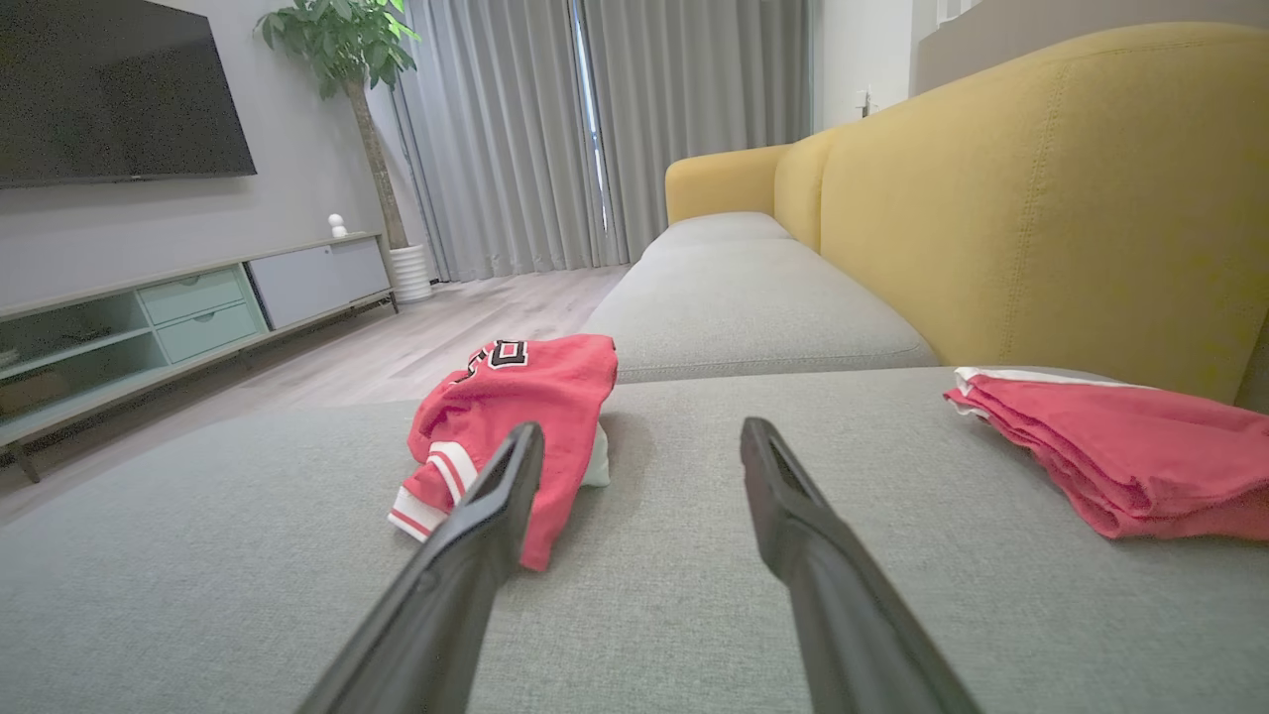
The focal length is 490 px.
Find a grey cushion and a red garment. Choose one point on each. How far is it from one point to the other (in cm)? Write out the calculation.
Grey cushion: pixel (725, 308), depth ≈ 78.5 cm
Red garment: pixel (1152, 454), depth ≈ 24.4 cm
Offset across the image ≈ 21.3 cm
Depth offset = 78.5 - 24.4 = 54.1 cm
Straight-line distance = √(offset across the image² + depth offset²) = √(21.3² + 54.1²) = 58.1 cm
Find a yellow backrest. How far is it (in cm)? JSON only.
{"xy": [1046, 196], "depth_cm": 50.3}
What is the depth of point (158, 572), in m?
0.311
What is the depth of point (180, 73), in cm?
205.0
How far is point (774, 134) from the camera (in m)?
3.363
